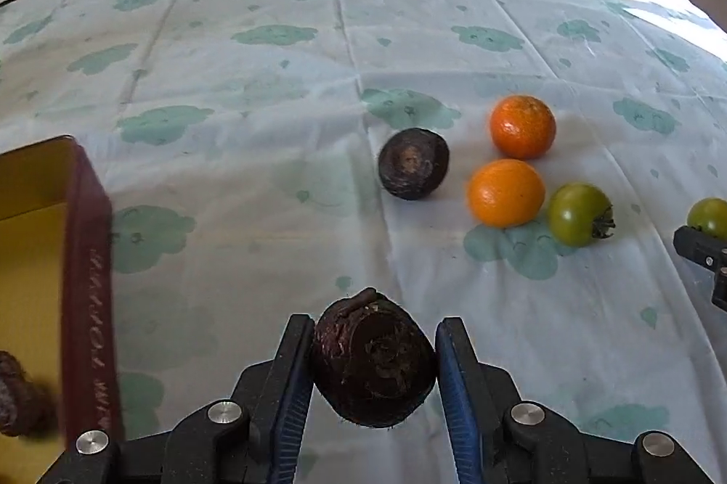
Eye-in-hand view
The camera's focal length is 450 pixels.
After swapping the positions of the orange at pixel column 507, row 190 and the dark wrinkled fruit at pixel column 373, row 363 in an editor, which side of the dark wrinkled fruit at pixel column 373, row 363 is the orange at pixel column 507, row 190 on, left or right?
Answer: left
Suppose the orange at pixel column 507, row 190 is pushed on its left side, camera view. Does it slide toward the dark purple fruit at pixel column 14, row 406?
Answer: no
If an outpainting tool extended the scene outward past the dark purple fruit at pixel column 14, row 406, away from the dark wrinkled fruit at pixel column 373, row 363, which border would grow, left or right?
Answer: left
